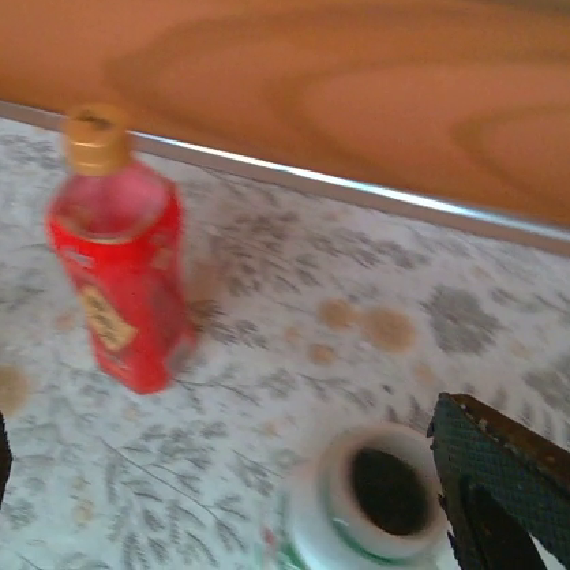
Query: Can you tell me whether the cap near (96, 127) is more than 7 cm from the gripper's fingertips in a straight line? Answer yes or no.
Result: yes
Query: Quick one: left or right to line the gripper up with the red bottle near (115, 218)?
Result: left
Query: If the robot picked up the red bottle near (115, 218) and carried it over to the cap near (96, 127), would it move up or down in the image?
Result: up
